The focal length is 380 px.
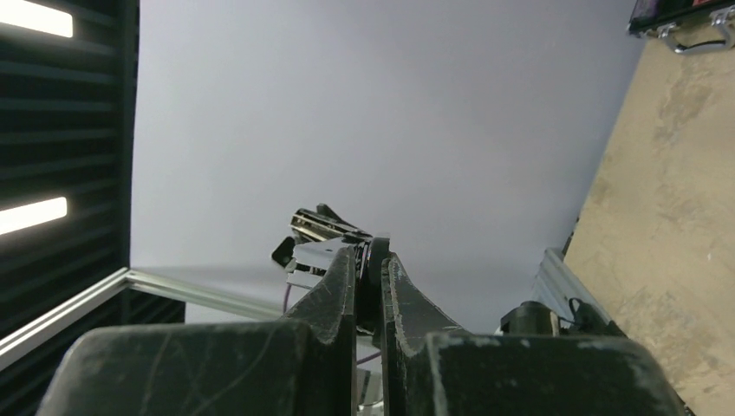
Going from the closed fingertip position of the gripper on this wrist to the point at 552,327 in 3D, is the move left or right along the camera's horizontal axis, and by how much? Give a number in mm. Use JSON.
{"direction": "right", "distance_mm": 234}

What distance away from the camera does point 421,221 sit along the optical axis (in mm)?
777

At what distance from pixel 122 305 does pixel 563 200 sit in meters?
3.403

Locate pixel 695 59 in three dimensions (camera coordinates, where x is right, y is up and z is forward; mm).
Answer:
(408, 196, 473)

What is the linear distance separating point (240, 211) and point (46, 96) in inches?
90.62

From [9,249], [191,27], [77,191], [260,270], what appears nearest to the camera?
[191,27]

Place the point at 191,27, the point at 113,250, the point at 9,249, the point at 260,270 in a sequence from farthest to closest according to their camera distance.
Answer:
the point at 113,250 → the point at 9,249 → the point at 260,270 → the point at 191,27

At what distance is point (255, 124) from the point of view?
750mm

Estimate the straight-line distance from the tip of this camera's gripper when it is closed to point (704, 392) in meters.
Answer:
0.420

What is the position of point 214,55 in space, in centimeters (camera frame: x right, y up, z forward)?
(-30.6, 30.1, 71.5)

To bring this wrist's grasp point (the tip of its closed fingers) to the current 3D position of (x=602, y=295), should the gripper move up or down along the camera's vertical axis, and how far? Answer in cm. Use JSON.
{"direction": "down", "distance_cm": 9.7}

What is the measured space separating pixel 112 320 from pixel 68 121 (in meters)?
1.540

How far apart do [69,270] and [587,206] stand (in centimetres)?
327.8

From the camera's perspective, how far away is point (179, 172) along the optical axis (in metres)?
0.801

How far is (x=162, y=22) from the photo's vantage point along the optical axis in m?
0.706

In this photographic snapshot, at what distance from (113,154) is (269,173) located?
2807mm

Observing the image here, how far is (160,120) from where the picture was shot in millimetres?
769

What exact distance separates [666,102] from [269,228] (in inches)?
28.61

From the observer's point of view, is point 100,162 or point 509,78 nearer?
point 509,78

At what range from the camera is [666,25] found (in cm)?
48.5

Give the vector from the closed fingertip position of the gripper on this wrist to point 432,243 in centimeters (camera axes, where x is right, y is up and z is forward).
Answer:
(12.2, -3.6, 64.2)

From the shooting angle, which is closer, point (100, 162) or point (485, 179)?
point (485, 179)

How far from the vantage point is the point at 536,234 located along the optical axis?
29.87 inches

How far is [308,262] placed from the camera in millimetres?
404

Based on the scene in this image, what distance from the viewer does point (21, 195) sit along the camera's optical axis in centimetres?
218.1

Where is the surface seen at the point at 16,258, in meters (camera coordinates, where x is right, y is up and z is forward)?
(-2.160, -0.275, 2.247)
